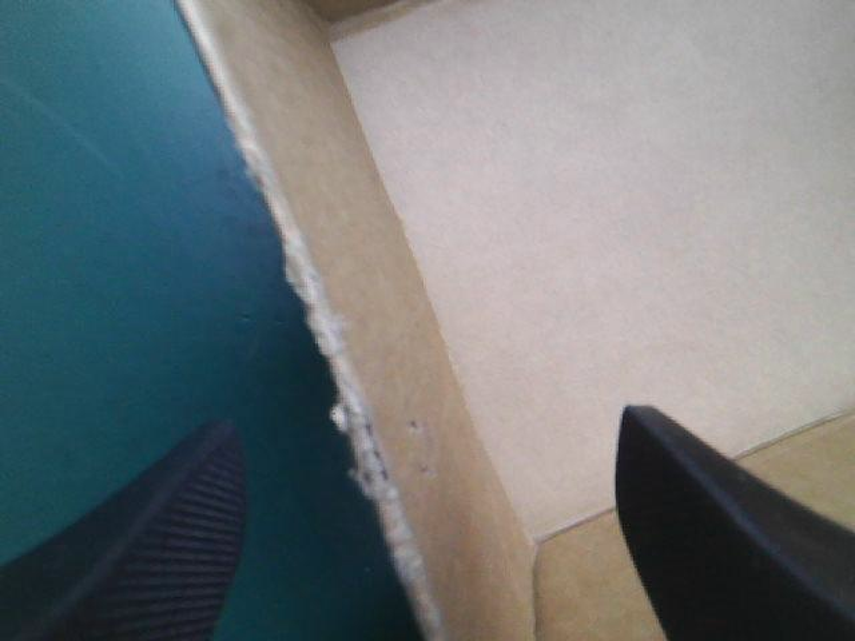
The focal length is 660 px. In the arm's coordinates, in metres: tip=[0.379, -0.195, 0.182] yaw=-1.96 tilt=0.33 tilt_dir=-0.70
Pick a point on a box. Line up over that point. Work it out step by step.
Box: pixel (601, 221)
Where the gripper would land: (397, 372)
Error right in the image ≈ 0.067 m
Error up in the image ≈ 0.047 m
Image right, in the arm's axes = (cos(yaw), sin(yaw)) = (cos(-1.96), sin(-1.96)) = (-0.379, -0.925)
Image up, in the arm's axes = (-sin(yaw), cos(yaw)) = (0.925, -0.379)
Move = error right × image right + error up × image up = 0.067 × (-0.379, -0.925) + 0.047 × (0.925, -0.379) = (0.018, -0.080) m
New position = tip + move = (0.379, -0.195) + (0.018, -0.080) = (0.397, -0.275) m
Length of the move = √(0.018² + (-0.080)²) = 0.082 m
Lined up to begin with (within 0.02 m)? 0.082 ≥ 0.02, so no
